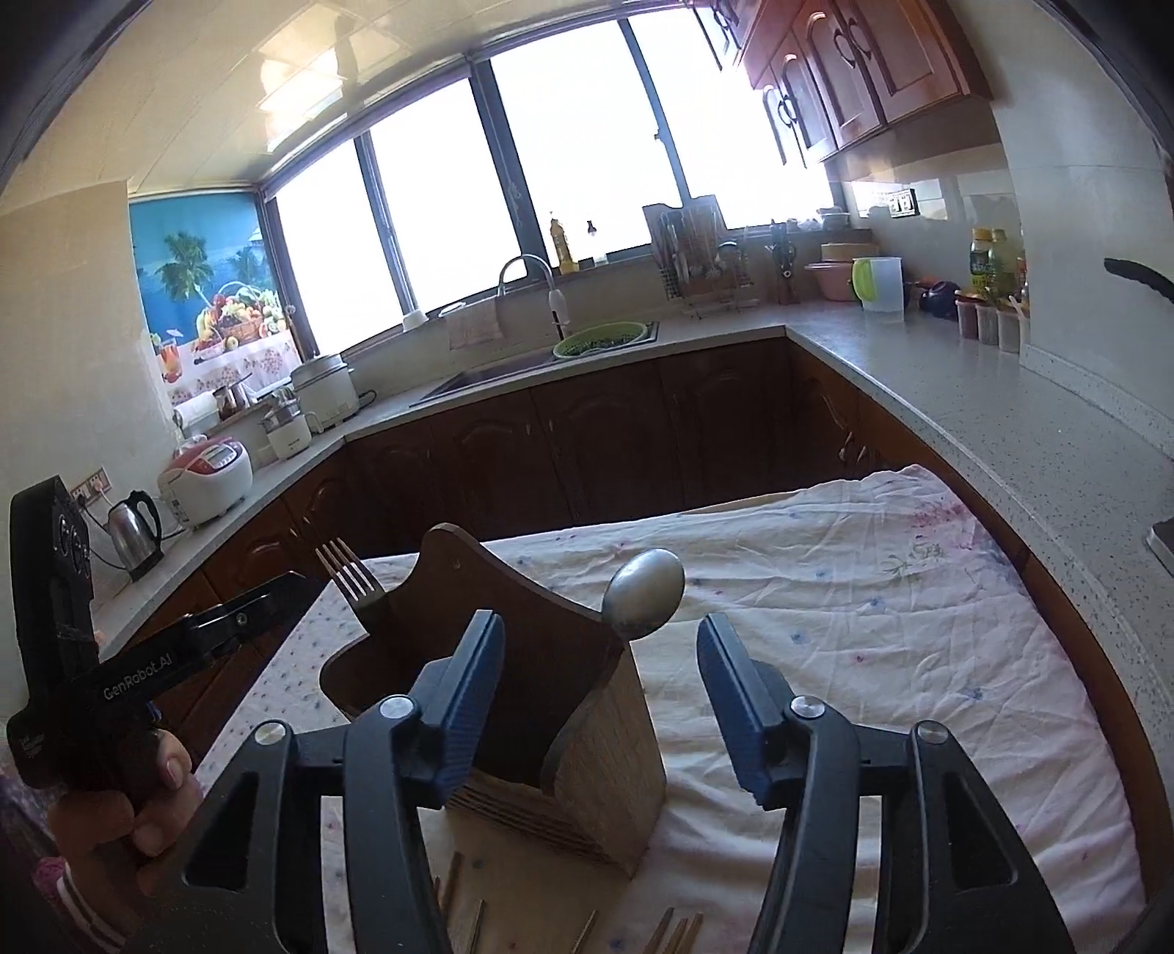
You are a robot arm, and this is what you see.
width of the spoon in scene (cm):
3.4
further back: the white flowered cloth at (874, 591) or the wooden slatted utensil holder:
white flowered cloth
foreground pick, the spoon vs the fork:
spoon
